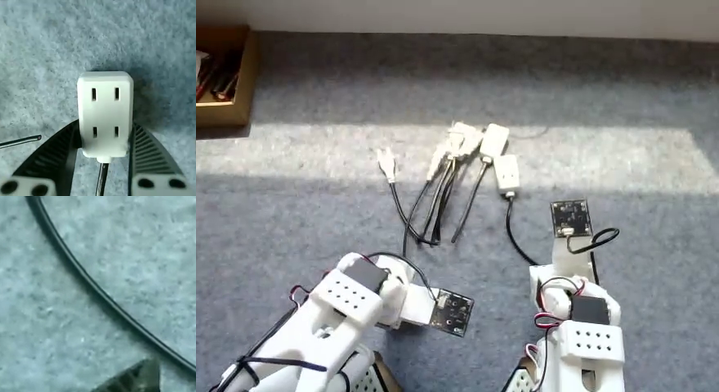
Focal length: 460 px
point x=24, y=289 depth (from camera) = 139 mm
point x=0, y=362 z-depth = 139 mm
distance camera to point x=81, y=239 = 138 mm
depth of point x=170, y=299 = 134 mm
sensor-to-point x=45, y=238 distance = 139 mm
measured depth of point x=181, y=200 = 134 mm
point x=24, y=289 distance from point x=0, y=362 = 22 mm
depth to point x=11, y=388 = 139 mm
